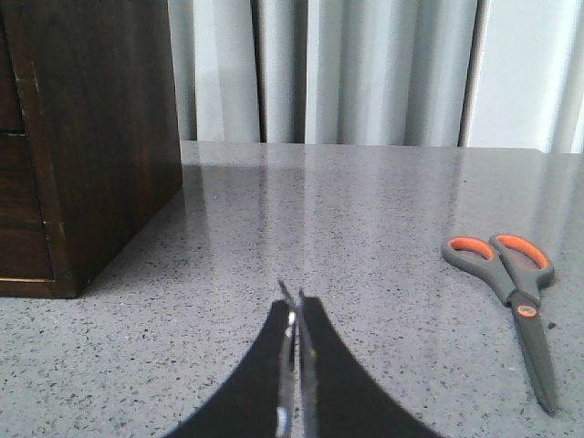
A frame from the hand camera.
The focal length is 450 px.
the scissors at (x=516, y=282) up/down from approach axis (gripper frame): Down: 8.9 cm.
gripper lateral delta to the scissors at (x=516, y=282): Right: 15.7 cm.
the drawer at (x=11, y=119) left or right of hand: Left.
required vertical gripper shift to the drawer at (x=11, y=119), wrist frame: Up: 2.8 cm.
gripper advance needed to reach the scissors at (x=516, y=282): 17.8 cm.
